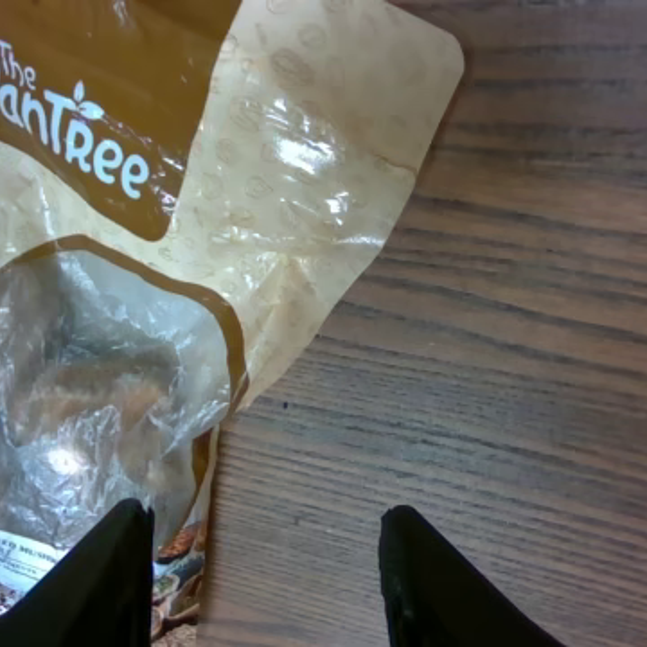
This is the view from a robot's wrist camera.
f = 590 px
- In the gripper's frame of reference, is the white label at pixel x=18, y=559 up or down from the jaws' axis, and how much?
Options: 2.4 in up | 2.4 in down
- 2.4 in down
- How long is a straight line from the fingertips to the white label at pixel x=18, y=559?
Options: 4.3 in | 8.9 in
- 4.3 in
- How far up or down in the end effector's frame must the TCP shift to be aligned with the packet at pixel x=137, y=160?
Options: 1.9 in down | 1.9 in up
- 1.9 in up
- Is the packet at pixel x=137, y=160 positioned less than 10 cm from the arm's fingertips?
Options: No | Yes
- Yes
